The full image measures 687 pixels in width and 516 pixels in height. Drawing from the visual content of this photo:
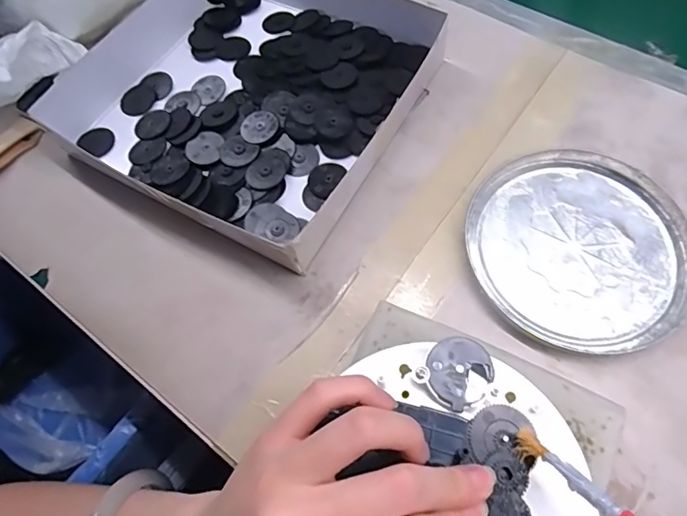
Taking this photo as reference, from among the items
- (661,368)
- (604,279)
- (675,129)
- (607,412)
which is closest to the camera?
(607,412)

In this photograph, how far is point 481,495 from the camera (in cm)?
17.6

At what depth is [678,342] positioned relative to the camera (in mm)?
246

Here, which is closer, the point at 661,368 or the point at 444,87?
the point at 661,368

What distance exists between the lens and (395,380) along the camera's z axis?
0.216 metres

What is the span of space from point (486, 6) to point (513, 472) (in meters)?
0.345

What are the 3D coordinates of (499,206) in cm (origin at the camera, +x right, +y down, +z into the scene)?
(9.9, -3.3, 29.1)

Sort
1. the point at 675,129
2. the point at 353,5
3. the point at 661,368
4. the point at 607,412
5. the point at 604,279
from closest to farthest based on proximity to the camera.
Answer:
1. the point at 607,412
2. the point at 661,368
3. the point at 604,279
4. the point at 675,129
5. the point at 353,5

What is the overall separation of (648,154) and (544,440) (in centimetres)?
21.0

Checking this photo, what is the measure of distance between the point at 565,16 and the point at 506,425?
0.865m

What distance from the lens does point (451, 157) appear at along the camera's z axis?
0.311 m

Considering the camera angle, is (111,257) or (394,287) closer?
(394,287)

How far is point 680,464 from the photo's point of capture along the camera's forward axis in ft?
0.740

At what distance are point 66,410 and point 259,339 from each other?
24.42 inches

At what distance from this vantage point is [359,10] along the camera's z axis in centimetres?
36.6

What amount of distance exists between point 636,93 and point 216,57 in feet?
1.030

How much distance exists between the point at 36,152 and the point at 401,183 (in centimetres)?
26.6

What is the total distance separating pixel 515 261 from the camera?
276 millimetres

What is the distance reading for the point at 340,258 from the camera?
28.8cm

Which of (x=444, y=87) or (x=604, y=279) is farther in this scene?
(x=444, y=87)

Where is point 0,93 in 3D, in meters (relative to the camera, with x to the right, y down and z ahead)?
(-0.247, -0.120, 0.348)

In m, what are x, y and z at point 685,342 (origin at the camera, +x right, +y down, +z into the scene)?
(0.184, 0.045, 0.246)

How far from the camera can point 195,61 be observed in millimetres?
370
